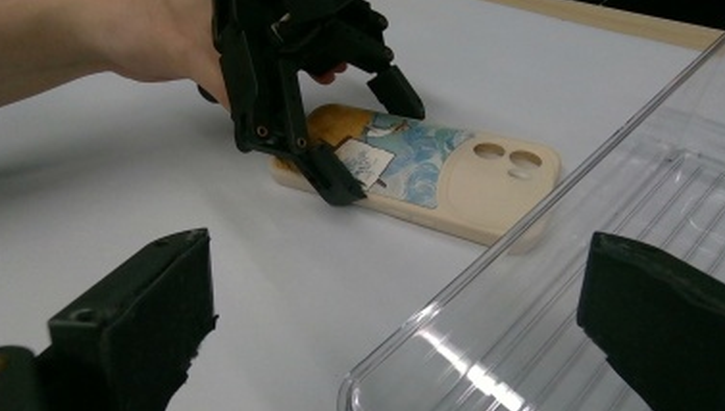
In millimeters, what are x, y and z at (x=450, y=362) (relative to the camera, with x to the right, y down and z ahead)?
(37, 66, 176)

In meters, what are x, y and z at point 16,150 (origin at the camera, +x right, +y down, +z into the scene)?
(-0.289, -0.046, 0.341)

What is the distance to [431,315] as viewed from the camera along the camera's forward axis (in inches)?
7.37

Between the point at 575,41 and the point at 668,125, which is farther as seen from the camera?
the point at 575,41

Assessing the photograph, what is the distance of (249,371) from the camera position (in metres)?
0.182

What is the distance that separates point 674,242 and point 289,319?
0.623 ft

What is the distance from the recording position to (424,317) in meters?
0.187

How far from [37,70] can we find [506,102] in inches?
12.42

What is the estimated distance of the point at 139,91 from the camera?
0.390 metres

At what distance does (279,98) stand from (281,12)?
0.149ft

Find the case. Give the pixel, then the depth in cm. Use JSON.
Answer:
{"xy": [470, 187], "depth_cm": 23.1}

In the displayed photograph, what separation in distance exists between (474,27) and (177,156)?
29.0 cm

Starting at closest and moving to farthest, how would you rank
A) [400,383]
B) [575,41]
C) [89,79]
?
[400,383] → [575,41] → [89,79]

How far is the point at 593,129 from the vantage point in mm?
273

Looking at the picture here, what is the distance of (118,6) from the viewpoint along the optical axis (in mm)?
246

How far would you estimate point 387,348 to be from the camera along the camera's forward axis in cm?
17.8

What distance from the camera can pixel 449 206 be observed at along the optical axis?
223 millimetres

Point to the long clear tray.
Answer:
(564, 302)

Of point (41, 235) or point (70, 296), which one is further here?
point (41, 235)
